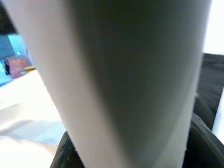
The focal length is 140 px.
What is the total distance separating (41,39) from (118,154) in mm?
50

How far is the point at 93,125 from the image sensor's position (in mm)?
51

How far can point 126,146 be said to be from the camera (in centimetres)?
5.4

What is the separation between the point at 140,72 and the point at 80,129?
0.107ft

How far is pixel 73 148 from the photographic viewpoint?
0.063 meters

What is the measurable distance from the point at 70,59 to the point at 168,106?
37mm

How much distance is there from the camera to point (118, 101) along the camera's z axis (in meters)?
0.046

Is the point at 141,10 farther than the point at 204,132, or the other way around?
the point at 204,132

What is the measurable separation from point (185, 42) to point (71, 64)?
37 millimetres

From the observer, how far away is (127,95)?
45 mm

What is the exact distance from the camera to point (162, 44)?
42 millimetres

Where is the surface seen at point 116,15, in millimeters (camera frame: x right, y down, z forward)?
(1, -18, 37)

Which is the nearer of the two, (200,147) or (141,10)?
(141,10)

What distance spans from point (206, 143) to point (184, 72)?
0.034 m

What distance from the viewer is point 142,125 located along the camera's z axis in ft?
0.164

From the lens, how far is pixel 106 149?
5.5 cm

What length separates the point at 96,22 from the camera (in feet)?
0.125

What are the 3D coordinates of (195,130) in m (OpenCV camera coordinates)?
(0.037, 0.021, 0.063)

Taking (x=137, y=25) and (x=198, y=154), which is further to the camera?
(x=198, y=154)

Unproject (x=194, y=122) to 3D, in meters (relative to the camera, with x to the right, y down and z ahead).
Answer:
(0.038, 0.018, 0.065)

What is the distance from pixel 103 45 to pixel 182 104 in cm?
3.7
